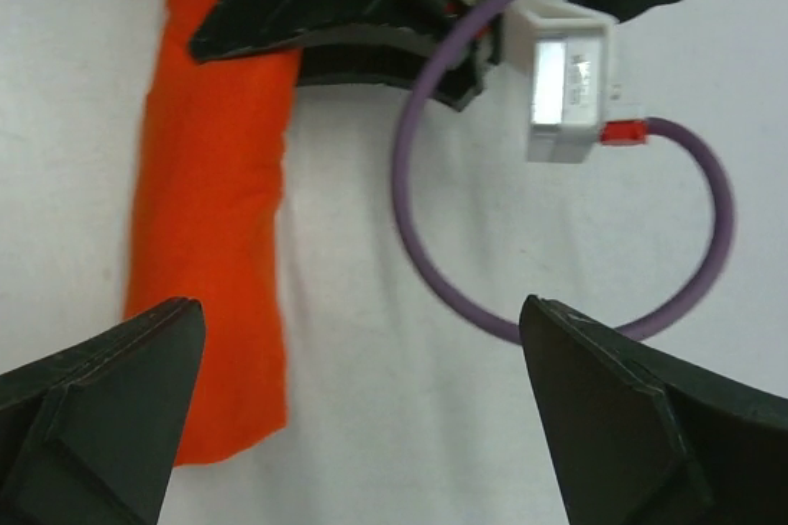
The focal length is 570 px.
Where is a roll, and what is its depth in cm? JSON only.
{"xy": [209, 220], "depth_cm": 23.8}
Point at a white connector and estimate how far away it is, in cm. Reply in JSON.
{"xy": [571, 82], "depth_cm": 19.4}
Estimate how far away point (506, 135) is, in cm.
34.7
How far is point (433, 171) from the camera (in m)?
0.328
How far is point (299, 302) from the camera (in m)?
0.296
